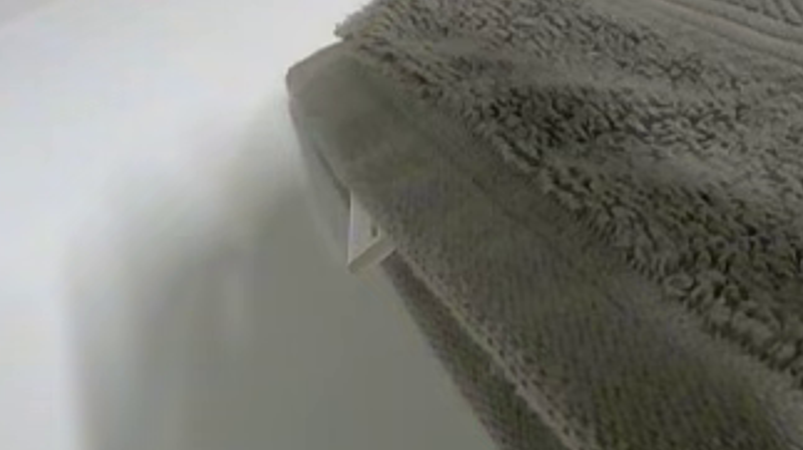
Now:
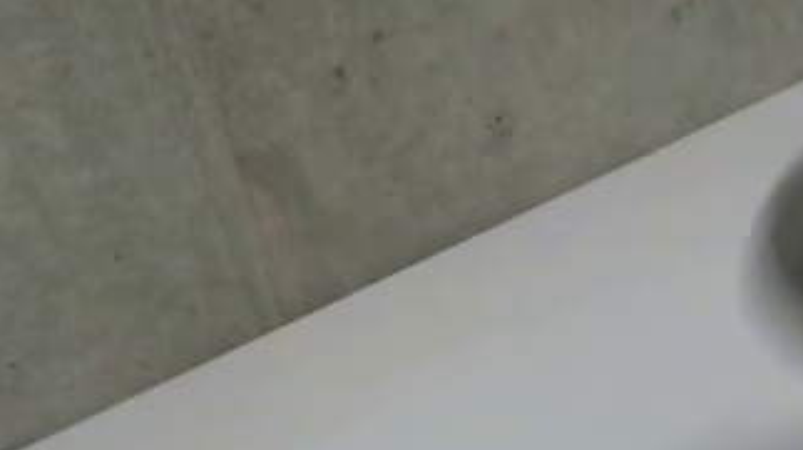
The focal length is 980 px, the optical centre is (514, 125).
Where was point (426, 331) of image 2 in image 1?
out of view
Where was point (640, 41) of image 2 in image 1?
out of view
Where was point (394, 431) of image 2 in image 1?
out of view
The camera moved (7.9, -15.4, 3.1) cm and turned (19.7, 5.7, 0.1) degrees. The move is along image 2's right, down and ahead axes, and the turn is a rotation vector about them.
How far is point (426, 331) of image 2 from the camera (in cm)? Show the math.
In image 1: out of view, so can't triangulate
Depth by eye: about 60.3 cm
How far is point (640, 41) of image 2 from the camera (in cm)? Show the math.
In image 1: out of view, so can't triangulate
Depth by eye: about 83.0 cm
